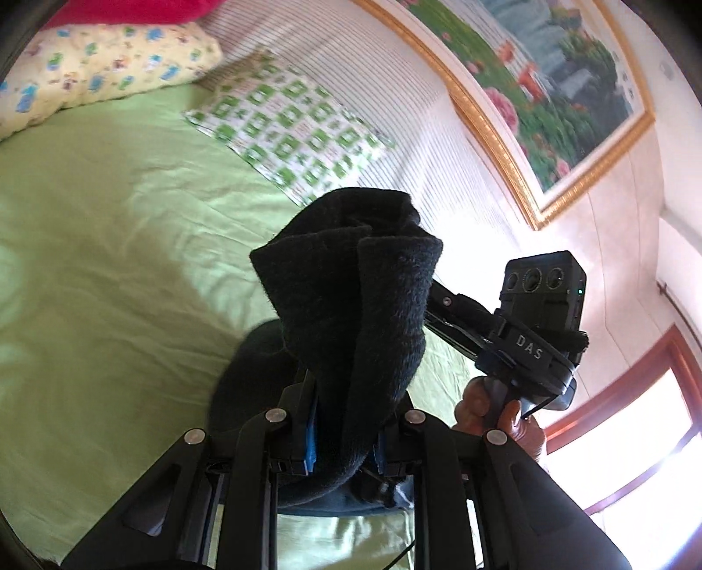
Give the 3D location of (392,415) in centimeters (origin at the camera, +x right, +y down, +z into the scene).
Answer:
(1.6, 4.0, 8.3)

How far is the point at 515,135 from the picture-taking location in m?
0.631

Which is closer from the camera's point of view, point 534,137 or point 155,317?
point 155,317

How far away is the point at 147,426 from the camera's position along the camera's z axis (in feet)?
0.441

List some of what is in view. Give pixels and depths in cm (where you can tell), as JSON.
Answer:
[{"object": "yellow cartoon pillow", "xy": [100, 70]}, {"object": "window", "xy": [635, 437]}, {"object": "green bed sheet", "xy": [109, 228]}, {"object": "dark fleece pants", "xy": [352, 307], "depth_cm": 8.4}, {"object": "green-patterned pillow", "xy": [289, 126], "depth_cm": 40.4}, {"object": "striped headboard", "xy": [386, 88], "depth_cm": 41.9}]

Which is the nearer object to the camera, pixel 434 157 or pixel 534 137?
pixel 434 157

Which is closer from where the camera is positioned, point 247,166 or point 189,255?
point 189,255

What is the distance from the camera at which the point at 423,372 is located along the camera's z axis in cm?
47.0

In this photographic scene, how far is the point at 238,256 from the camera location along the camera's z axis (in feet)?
1.007

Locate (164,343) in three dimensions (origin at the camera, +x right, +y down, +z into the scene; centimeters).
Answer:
(-14.9, 4.1, 18.4)

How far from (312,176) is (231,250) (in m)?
0.233

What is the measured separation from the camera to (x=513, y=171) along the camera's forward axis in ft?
2.312

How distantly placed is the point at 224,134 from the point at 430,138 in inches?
16.44

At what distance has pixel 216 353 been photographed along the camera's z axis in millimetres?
220

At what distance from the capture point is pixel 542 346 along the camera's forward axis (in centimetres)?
11.9

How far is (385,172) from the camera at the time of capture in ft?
1.803

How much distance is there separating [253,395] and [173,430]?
7.1cm

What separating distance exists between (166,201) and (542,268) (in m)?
0.386
